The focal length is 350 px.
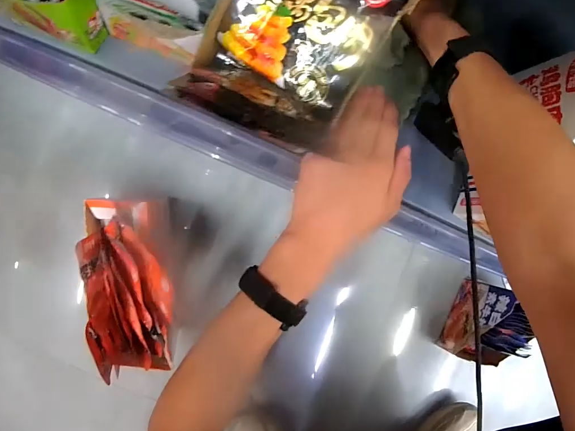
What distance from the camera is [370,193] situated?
0.290 m

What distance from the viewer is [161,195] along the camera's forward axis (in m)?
0.466

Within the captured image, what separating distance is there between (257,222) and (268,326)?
0.626ft

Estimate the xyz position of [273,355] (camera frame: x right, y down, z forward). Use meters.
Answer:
(-0.028, 0.207, 0.489)

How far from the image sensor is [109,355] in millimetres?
300

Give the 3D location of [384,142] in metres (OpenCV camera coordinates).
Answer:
(0.085, -0.065, 0.295)

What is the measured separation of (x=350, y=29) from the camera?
0.216 metres

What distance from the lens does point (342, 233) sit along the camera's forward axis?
0.975ft

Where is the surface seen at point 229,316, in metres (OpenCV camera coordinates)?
(-0.053, 0.086, 0.290)

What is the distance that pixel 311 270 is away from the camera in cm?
30.1

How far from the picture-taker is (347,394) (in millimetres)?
508

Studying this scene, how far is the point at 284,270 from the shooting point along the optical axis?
0.972 ft

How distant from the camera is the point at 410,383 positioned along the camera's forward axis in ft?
1.718
